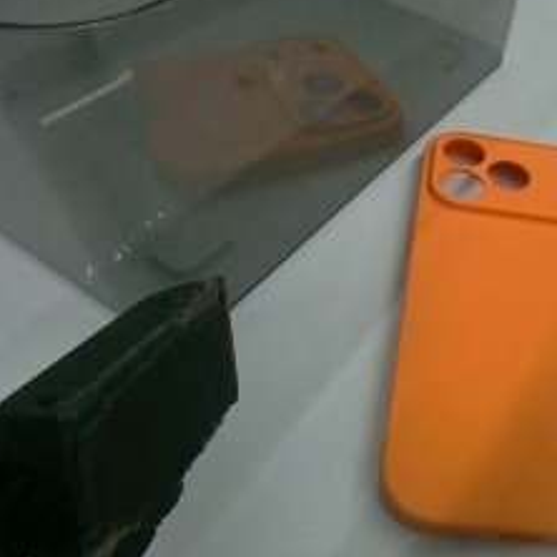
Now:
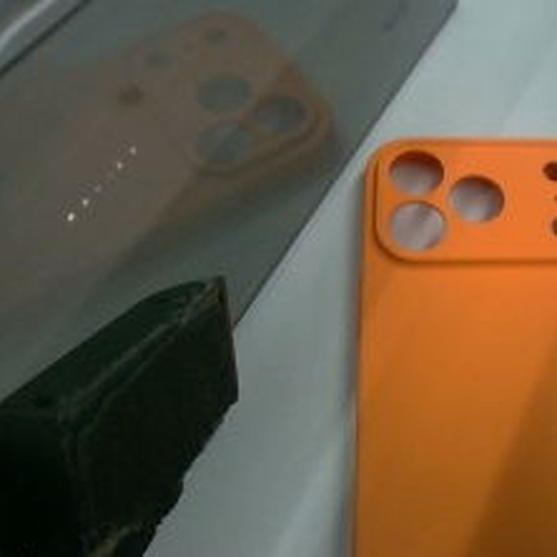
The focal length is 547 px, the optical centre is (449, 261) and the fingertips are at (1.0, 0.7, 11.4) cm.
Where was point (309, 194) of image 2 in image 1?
[379, 161]
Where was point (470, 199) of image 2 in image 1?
[504, 179]
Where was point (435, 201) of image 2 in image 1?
[477, 172]
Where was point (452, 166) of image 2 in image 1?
[493, 152]
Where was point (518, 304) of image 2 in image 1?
[535, 247]
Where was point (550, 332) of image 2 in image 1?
out of view
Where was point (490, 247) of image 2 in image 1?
[518, 205]
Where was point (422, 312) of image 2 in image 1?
[461, 240]
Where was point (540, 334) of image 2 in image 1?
[552, 269]
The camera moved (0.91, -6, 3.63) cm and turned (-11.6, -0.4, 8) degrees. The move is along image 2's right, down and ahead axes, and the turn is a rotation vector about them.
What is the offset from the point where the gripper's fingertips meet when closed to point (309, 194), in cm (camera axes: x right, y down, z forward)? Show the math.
Same point in image 1: (379, 161)
Lens distortion: small
Corrected for the turn = (379, 161) rotated by (11.6, 0.4, -8) degrees = (357, 52)
Shift in y = 52 − 194 = -142 px
Pixels from centre = 52 − 261 = -209 px
Depth = (focal length × move down − pixels from centre × move ahead) ÷ shift = (547 × (-6) − (-209) × 3.63) ÷ (-142) = (-3282 − (-758.67)) ÷ (-142) = -2523.33 ÷ (-142) = 17.8 cm
Right of the camera = (x − centre x) × depth ÷ focal length = (309 − 449) × 17.8 ÷ 547 = -4.6 cm
Down from the camera = (y − centre y) × depth ÷ focal length = (194 − 261) × 17.8 ÷ 547 = -2.2 cm
Offset = (right, down, depth) − fingertips = (-4.6, -2.2, 17.8) − (1.0, 0.7, 11.4) = (-5.6, -2.9, 6.4) cm
Is that point where the fingertips would close? no
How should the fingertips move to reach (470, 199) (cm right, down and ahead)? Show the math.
Same point in image 1: (504, 179)
Lens distortion: small
Corrected for the turn = (504, 179) rotated by (11.6, 0.4, -8) degrees = (490, 53)
Shift in y = 53 − 199 = -146 px
Pixels from centre = 53 − 261 = -208 px
Depth = (focal length × move down − pixels from centre × move ahead) ÷ shift = (547 × (-6) − (-208) × 3.63) ÷ (-146) = (-3282 − (-755.04)) ÷ (-146) = -2526.96 ÷ (-146) = 17.3 cm
Right of the camera = (x − centre x) × depth ÷ focal length = (470 − 449) × 17.3 ÷ 547 = 0.7 cm
Down from the camera = (y − centre y) × depth ÷ focal length = (199 − 261) × 17.3 ÷ 547 = -2.0 cm
Offset = (right, down, depth) − fingertips = (0.7, -2.0, 17.3) − (1.0, 0.7, 11.4) = (-0.3, -2.7, 5.9) cm
Is that point where the fingertips would close? no
